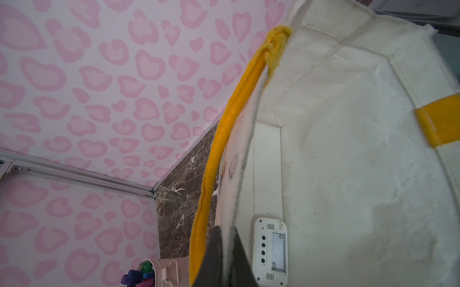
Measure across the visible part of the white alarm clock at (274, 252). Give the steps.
Actual size ~ 5.8 cm
Edges: (252, 252), (287, 252)
Size in the image = 287 - 252 = 35 px
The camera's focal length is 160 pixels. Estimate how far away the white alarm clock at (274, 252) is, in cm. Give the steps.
Depth = focal length * actual size / size in the image = 160 * 5.8 / 35 = 26.5 cm
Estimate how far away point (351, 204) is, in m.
0.230
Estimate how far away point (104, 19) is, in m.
0.342
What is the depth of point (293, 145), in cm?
32.3
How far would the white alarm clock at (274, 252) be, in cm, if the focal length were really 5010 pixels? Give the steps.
Depth = focal length * actual size / size in the image = 5010 * 5.8 / 35 = 830.2 cm
